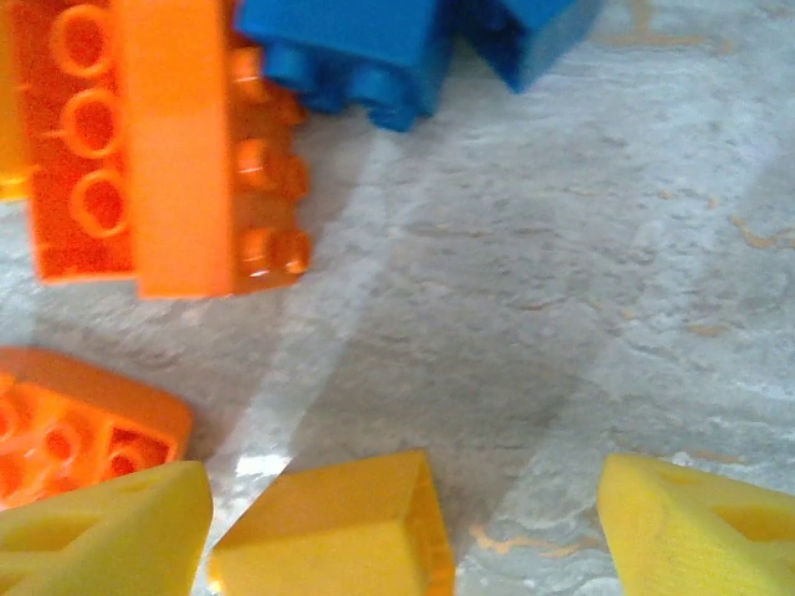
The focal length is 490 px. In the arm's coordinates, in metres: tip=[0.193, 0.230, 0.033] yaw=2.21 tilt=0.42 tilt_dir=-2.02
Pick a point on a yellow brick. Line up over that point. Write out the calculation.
Yellow brick: at (329, 534)
Spot straight below the gripper: (404, 482)
Offset right in the picture ≈ -0.011 m
Offset up in the picture ≈ -0.005 m
Picture right, in the arm's axes = (cos(yaw), sin(yaw)) = (cos(2.21), sin(2.21)) = (-0.597, 0.803)
Picture up, in the arm's axes = (-sin(yaw), cos(yaw)) = (-0.803, -0.597)
Move = offset right × picture right + offset up × picture up = -0.011 × (-0.597, 0.803) + (-0.005) × (-0.803, -0.597) = (0.011, -0.006) m
Target = tip + move = (0.193, 0.230) + (0.011, -0.006) = (0.204, 0.224) m
Distance to move = √(0.011² + (-0.006)²) = 0.013 m
Lined up before moving (within 0.02 m)? 0.013 < 0.02, so yes
